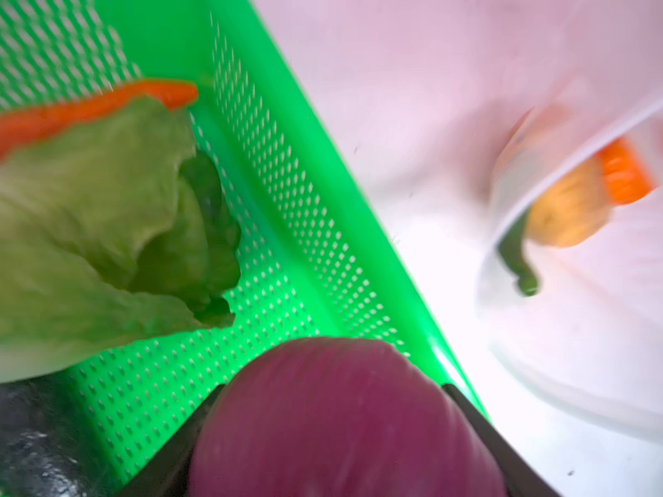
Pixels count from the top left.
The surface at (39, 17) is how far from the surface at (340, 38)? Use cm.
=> 20.6 cm
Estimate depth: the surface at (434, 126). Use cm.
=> 26.0 cm
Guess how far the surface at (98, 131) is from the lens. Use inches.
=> 4.8 in
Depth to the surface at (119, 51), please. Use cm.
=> 18.4 cm
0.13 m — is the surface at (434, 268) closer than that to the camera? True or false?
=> false
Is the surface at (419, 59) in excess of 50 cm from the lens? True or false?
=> false
